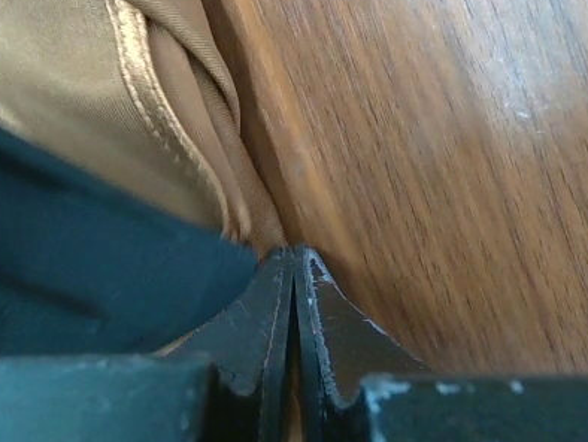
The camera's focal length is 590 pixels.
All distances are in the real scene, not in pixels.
Between the spot at pixel (x=2, y=135) and the spot at pixel (x=475, y=202), the distance is 9 centimeters.
Measured from the camera, the spot at pixel (x=467, y=245) sits behind the spot at pixel (x=2, y=135) by 3 centimeters.
The camera is separated from the spot at pixel (x=554, y=386) by 3 centimeters.
